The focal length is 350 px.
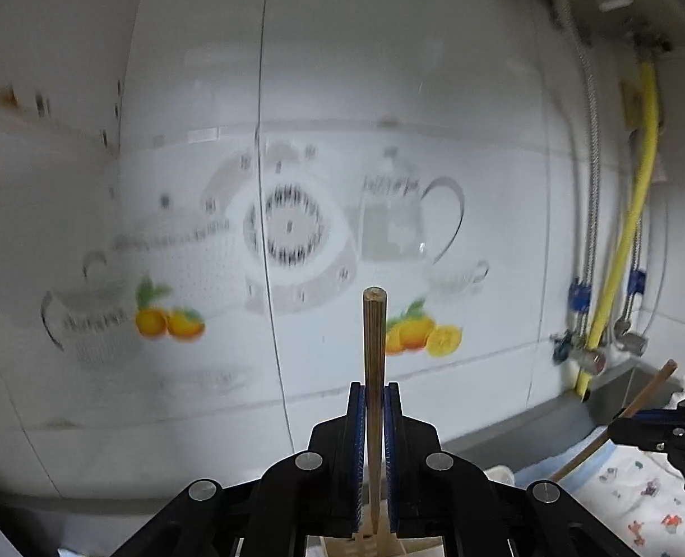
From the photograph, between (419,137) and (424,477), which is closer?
(424,477)

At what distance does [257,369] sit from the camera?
305 mm

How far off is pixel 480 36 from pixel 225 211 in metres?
0.332

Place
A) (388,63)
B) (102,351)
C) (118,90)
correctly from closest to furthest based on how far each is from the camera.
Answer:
(118,90) < (102,351) < (388,63)

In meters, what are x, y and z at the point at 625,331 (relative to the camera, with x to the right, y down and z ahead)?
(0.444, 0.076, 0.406)

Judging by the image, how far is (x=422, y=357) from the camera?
35.2 cm

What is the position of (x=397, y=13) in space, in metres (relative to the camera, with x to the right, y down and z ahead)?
(0.046, -0.270, 0.271)

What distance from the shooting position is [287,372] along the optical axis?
31.4cm

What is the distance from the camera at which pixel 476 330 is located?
0.366 m

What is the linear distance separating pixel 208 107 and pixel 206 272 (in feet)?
0.458

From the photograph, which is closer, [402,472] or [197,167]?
[402,472]

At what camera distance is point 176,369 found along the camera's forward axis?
28.3cm

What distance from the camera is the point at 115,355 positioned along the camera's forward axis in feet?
0.862

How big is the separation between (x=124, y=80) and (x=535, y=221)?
0.455 metres

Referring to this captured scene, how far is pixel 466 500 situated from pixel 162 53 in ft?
1.143

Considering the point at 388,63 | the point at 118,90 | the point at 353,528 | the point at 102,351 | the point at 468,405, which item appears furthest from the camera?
the point at 468,405

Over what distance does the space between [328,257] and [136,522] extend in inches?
14.38

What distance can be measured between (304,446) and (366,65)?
38.5 centimetres

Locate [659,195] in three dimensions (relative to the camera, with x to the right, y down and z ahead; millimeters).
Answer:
(563, -168, 413)

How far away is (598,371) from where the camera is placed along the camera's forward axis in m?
0.350

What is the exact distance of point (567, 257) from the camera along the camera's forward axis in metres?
0.388

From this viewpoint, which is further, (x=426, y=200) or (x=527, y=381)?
(x=527, y=381)

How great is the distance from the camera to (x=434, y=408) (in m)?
0.373
